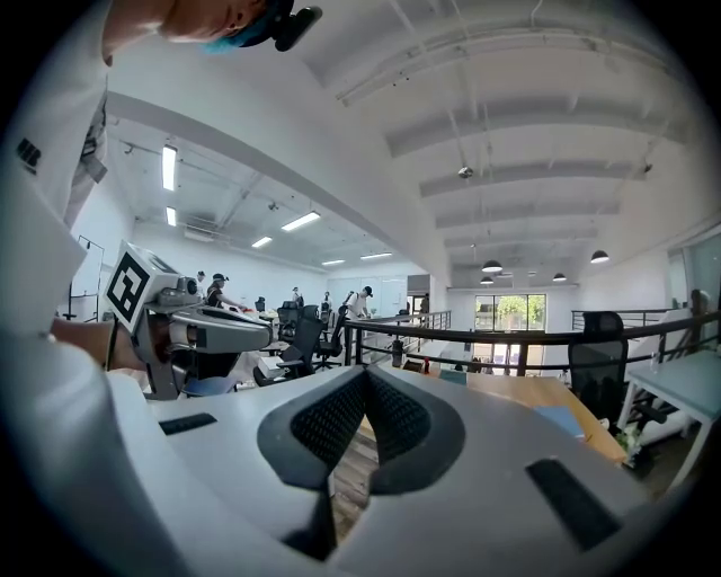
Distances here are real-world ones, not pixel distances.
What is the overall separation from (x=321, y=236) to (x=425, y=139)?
16.104 ft

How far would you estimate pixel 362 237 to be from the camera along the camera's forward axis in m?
6.196

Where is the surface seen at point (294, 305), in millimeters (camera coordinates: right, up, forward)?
(-1621, -530, 3774)

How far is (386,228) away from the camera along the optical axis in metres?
2.414

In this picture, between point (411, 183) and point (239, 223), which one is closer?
point (411, 183)

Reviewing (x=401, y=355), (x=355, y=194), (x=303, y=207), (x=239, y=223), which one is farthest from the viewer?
(x=239, y=223)

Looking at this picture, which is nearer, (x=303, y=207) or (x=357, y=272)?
(x=303, y=207)

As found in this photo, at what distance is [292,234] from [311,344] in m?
5.494

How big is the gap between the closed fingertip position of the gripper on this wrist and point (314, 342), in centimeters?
167.7

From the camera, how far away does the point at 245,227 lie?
5177 mm

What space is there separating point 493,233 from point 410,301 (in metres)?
3.749

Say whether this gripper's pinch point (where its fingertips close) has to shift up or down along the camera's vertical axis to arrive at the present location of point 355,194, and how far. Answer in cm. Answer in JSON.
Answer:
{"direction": "up", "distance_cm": 108.3}

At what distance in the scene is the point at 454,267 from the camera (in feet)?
23.105

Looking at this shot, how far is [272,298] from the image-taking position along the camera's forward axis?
642.4 centimetres

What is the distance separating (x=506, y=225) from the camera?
407.6 cm

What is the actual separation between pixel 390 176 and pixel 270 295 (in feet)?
20.278

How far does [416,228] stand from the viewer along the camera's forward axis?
3.451m

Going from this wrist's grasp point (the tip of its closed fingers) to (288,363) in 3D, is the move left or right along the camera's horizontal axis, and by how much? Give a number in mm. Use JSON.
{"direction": "left", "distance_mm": 673}

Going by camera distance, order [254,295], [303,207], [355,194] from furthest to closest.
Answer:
[254,295] → [303,207] → [355,194]

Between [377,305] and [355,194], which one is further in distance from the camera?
[377,305]

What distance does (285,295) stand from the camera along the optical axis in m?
6.840

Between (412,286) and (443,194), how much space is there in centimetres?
349.0

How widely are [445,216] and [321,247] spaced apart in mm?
4846

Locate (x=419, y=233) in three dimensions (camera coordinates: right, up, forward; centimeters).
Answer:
(123.9, 110.3, 360.0)

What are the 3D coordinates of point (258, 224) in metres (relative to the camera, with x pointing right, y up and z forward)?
(-3.614, 2.004, 5.101)

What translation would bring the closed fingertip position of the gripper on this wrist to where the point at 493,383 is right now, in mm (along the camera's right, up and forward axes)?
(776, -543, 664)

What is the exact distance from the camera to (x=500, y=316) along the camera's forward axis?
18.513 feet
